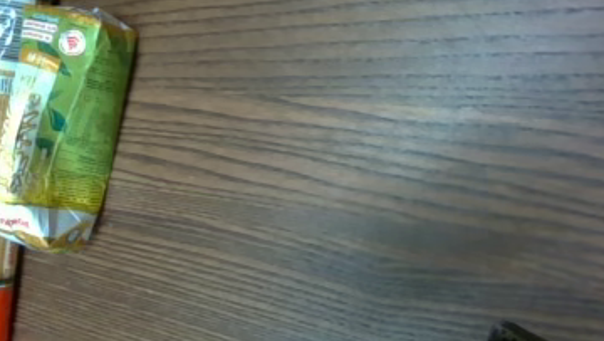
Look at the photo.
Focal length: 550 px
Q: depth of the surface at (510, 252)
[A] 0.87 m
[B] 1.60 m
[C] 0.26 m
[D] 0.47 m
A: [C]
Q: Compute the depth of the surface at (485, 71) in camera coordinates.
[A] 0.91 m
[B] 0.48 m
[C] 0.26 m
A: [C]
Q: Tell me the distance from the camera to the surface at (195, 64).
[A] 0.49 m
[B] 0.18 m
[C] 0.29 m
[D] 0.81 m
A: [C]
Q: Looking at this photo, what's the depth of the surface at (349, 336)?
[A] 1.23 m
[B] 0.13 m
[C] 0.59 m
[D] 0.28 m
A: [D]
